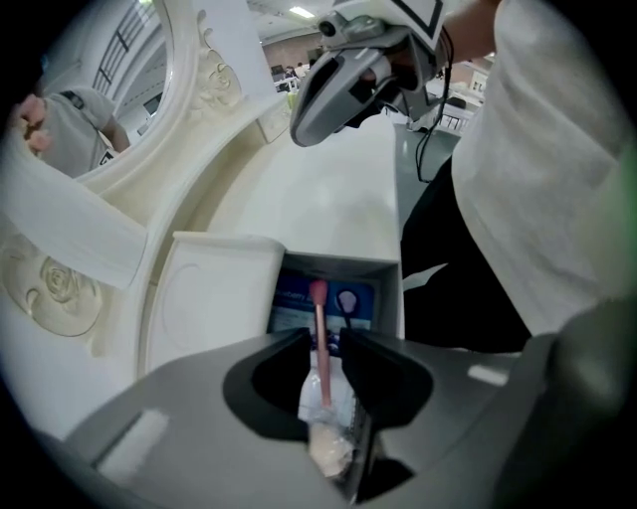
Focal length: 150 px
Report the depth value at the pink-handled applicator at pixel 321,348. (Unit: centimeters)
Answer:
12.6
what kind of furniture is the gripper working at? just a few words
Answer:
a white dressing table
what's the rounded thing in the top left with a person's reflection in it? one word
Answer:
mirror
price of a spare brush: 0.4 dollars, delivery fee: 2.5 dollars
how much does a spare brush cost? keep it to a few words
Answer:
0.4 dollars
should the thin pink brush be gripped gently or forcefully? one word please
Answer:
gently
